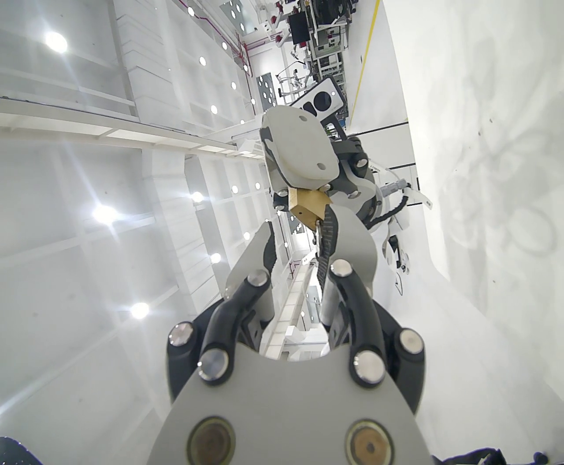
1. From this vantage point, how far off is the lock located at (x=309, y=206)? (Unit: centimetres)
17.2
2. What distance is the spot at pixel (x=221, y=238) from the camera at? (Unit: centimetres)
535.1
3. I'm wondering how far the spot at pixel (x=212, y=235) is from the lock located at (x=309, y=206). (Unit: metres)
5.343
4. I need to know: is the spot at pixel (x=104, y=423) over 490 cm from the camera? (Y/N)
N
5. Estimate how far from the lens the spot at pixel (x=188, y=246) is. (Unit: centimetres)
426.6
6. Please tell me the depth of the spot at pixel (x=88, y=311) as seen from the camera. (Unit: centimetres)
268.5
